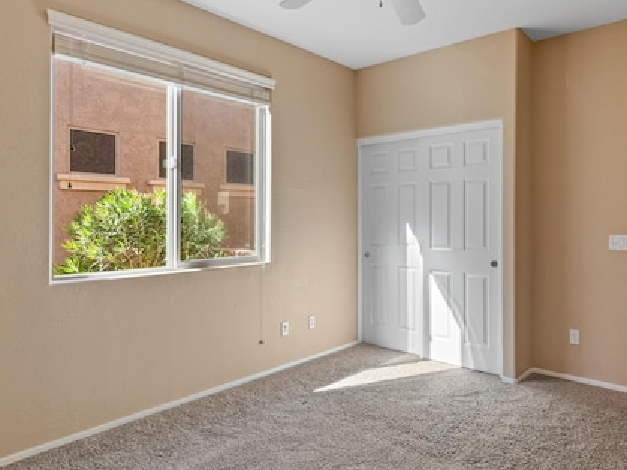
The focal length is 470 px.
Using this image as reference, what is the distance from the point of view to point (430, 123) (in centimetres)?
413

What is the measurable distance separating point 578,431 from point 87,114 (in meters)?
3.57

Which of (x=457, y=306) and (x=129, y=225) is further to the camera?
(x=457, y=306)

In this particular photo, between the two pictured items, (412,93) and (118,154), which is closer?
(118,154)

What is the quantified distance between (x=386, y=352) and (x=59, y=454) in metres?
2.74

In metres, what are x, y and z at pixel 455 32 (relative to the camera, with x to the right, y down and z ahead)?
(1.14, -1.62, 3.67)

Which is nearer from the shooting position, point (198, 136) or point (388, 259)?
point (198, 136)

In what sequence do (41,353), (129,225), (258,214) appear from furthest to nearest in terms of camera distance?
1. (258,214)
2. (129,225)
3. (41,353)

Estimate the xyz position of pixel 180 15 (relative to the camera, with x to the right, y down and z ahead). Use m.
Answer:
(-0.91, -1.52, 3.36)

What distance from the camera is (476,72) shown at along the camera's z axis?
12.4ft

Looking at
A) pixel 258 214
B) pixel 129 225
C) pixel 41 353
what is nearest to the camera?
pixel 41 353

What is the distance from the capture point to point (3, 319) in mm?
2611

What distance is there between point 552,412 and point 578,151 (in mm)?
1988

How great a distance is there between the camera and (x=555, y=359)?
12.0 feet

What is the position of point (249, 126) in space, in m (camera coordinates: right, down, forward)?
(-0.51, -0.88, 3.89)

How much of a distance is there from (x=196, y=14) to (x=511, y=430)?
11.5 ft

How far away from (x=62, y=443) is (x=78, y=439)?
88 mm

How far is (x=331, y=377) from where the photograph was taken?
379cm

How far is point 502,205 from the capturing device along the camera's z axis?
11.9 ft

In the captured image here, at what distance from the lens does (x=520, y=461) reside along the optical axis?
238 cm

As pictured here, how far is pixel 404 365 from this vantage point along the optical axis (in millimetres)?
4039

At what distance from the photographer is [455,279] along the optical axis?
4.00 metres

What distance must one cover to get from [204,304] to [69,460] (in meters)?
1.24
